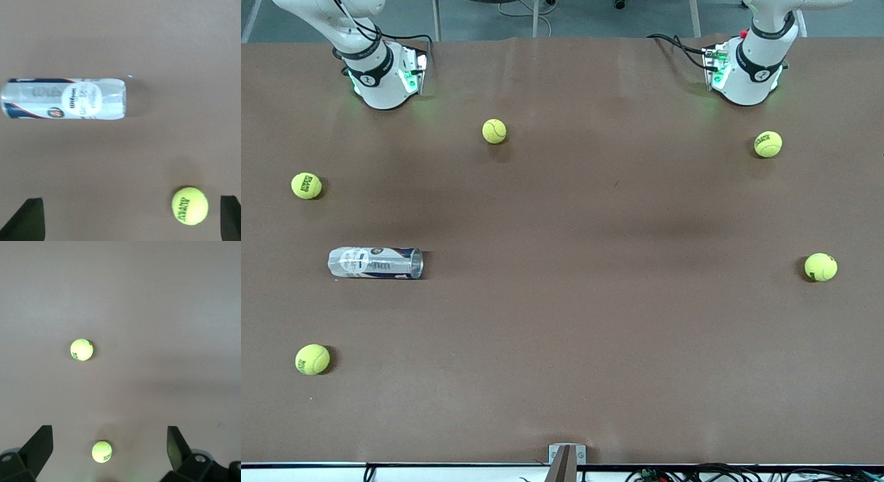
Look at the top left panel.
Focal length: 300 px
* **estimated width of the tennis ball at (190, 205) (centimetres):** 6.9
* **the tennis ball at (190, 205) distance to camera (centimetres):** 55.3
